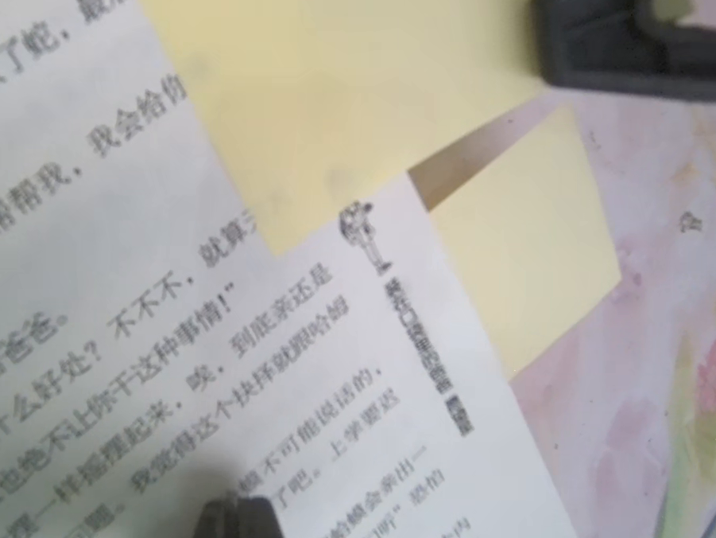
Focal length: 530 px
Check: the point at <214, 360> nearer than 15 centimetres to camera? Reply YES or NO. YES
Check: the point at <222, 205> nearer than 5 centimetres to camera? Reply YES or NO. NO
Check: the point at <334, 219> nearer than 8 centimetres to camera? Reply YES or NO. NO
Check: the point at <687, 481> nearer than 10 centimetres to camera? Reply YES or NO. NO
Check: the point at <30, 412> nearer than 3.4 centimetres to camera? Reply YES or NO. NO
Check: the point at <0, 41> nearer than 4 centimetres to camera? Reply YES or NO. NO
